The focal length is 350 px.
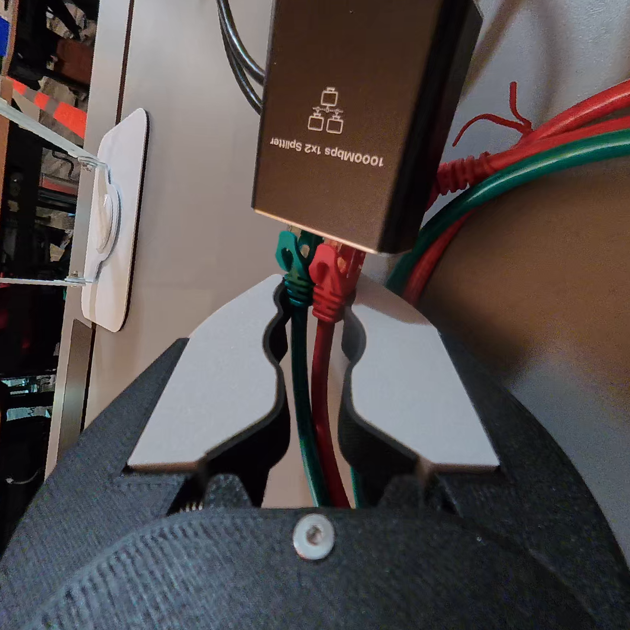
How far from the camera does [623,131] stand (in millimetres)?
76

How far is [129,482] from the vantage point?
63 millimetres

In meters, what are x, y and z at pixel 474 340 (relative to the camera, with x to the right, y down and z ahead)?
(0.053, 0.008, 0.114)

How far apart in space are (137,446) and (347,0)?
110mm

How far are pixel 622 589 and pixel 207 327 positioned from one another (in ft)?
0.306

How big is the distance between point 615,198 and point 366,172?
66 millimetres

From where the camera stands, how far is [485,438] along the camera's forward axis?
68 mm

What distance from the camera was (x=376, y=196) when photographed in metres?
0.087

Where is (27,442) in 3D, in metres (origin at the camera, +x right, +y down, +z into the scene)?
(-1.172, 0.513, 1.470)

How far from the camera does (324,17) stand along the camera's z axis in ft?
0.276

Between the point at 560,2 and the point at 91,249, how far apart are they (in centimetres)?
48.5

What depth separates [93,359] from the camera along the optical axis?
414 mm

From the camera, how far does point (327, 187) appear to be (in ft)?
0.309

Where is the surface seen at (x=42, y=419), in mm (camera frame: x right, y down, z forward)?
(-1294, 488, 1709)

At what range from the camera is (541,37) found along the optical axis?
102 millimetres

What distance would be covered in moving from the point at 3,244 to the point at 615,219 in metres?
1.878

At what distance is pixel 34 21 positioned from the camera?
3.149 m

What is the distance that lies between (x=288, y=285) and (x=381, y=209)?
0.141ft
